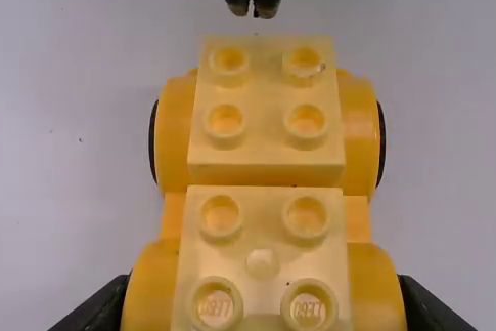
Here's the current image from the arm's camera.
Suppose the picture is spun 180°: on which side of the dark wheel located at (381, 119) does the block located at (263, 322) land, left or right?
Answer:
right
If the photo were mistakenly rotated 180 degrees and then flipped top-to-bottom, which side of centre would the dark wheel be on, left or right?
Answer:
left
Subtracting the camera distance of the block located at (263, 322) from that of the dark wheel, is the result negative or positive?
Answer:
positive
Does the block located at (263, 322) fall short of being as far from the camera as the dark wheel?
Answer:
yes
